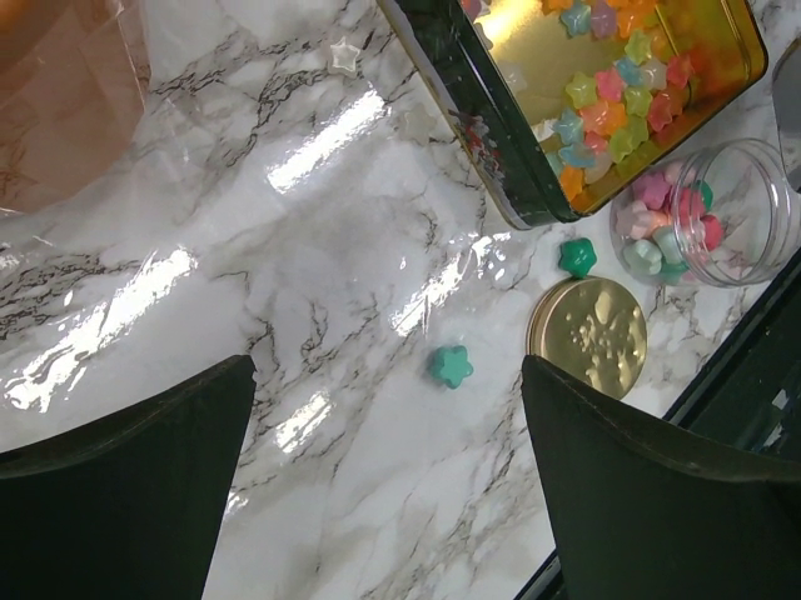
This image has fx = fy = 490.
Input: The gold lid at [588, 321] within 0.1 metres of the fingers' ends? Reply YES or NO.
Output: NO.
Input: The green candy at [580, 259]: left or right of the hand?
Output: right
Input: would 0.3 metres of forward travel leave the gripper short of the green candy at [580, 259]
Reply YES or NO.
Output: NO.
